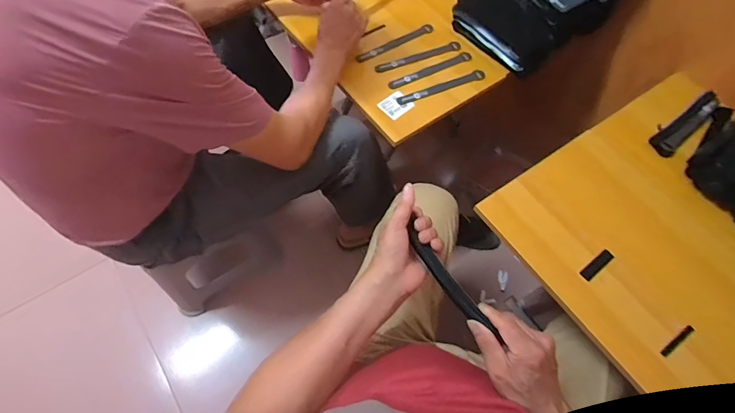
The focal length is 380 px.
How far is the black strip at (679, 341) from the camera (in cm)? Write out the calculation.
Opposite edges: (661, 355), (692, 326)
Physical size: about 6.1 cm
Size in the image = sqrt((692 - 661)^2 + (355 - 326)^2) = 42 px
Distance from the camera = focal length * physical size / size in the image = 380 * 6.1 / 42 = 55.2 cm
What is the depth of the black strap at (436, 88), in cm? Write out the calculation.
Opposite edges: (396, 101), (484, 73)
Physical size: about 18.8 cm
Size in the image = sqrt((484 - 396)^2 + (101 - 73)^2) = 92 px
Distance from the camera = focal length * physical size / size in the image = 380 * 18.8 / 92 = 77.7 cm
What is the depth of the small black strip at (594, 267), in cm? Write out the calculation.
Opposite edges: (582, 278), (610, 252)
Physical size: about 6.0 cm
Size in the image = sqrt((610 - 582)^2 + (278 - 252)^2) = 38 px
Distance from the camera = focal length * physical size / size in the image = 380 * 6.0 / 38 = 60.0 cm
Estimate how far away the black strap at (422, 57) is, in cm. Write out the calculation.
Opposite edges: (374, 69), (460, 44)
Physical size: about 18.7 cm
Size in the image = sqrt((460 - 374)^2 + (69 - 44)^2) = 90 px
Distance from the camera = focal length * physical size / size in the image = 380 * 18.7 / 90 = 79.0 cm
